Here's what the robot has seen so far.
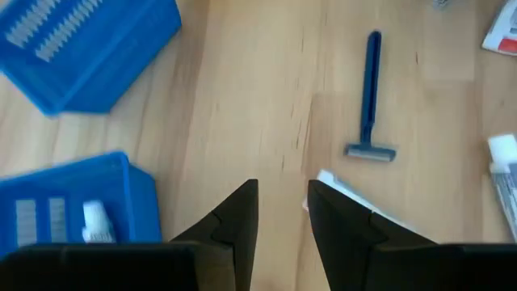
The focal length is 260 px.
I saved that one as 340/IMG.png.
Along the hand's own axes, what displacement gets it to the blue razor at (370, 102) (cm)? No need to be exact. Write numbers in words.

Right by eight centimetres; up by two centimetres; forward by thirteen centimetres

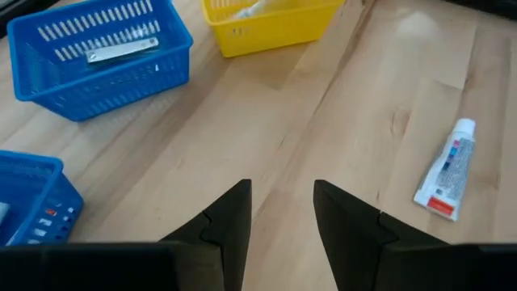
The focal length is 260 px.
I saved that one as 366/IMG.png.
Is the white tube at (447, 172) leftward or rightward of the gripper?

Right

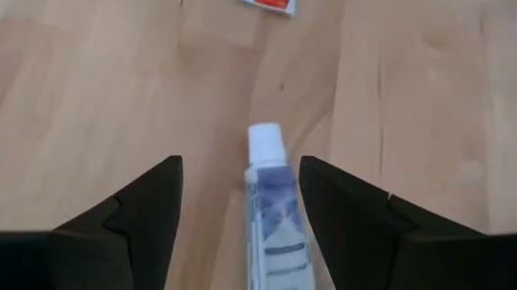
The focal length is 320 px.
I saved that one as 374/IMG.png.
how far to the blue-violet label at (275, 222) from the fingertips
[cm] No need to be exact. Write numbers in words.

Four centimetres

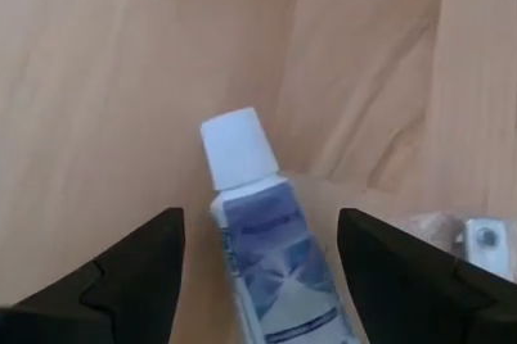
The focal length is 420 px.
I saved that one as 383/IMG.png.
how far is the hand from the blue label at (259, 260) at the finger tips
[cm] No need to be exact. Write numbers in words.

One centimetre

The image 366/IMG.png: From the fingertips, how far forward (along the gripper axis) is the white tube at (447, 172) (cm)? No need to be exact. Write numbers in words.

Twelve centimetres

